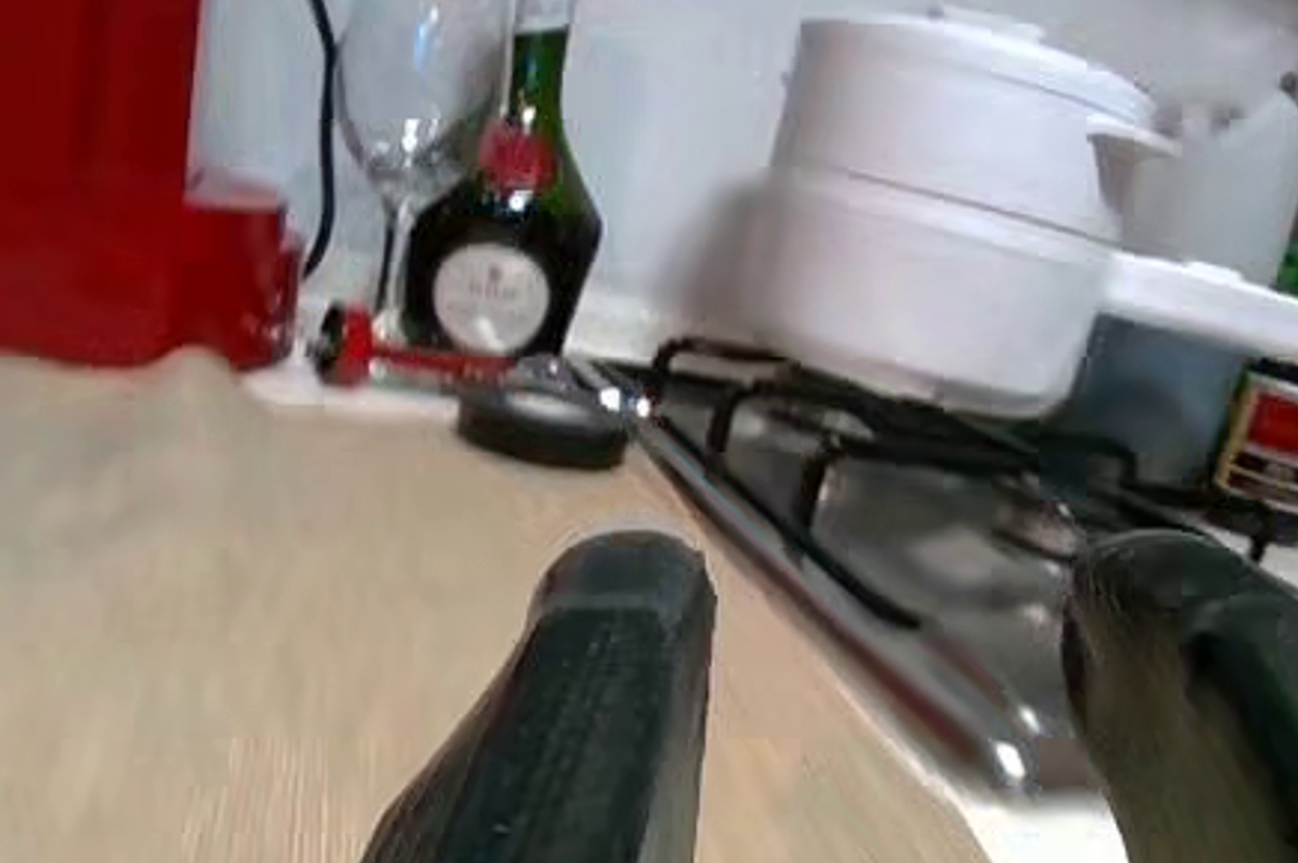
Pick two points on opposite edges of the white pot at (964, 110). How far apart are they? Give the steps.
Physical size ≈ 15.3 cm
Edges: (792, 71), (1085, 138)
Apparent size = √((1085 - 792)² + (138 - 71)²) = 301 px
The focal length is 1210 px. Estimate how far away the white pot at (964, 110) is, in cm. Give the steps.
Depth = focal length · physical size / apparent size = 1210 · 15.3 / 301 = 61.5 cm
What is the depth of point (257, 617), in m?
0.28
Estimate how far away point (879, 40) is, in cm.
57.7
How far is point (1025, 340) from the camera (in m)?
0.60
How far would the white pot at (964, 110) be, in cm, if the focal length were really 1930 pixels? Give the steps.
Depth = focal length · physical size / apparent size = 1930 · 15.3 / 301 = 98.1 cm
